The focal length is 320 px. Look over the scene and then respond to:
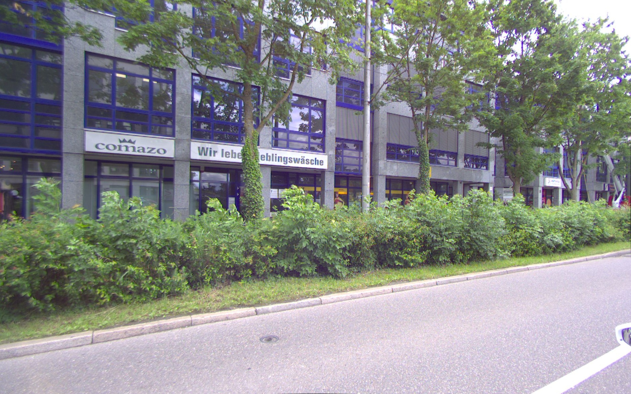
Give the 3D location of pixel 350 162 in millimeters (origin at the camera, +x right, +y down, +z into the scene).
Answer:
(1949, -2108, 19160)

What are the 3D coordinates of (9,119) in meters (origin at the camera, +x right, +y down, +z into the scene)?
(-10.89, -2.71, 11.43)

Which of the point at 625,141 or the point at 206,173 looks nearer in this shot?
the point at 206,173

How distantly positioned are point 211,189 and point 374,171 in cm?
945

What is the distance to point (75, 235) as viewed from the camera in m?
4.49

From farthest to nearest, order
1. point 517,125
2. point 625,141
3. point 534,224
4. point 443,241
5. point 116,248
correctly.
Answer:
point 625,141 > point 517,125 > point 534,224 > point 443,241 > point 116,248

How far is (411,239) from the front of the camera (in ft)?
23.1

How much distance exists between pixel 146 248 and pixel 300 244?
92.3 inches

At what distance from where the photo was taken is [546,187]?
35392 millimetres

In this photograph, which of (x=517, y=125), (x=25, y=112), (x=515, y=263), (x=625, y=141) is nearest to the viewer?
(x=515, y=263)

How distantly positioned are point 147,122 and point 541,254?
14.7 meters

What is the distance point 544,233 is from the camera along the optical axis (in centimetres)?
976

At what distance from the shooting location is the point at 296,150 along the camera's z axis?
16353mm

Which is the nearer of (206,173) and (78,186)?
(78,186)

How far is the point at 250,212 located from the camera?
1094cm

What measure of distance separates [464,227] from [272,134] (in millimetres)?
10750

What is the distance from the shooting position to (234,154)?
48.4 feet

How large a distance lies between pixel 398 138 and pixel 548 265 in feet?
43.5

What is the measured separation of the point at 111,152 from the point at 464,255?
12.8m

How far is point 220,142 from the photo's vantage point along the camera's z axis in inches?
573

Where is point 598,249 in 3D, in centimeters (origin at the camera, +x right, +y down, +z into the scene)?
(923, 159, 1066)

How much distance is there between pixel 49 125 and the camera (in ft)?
39.3
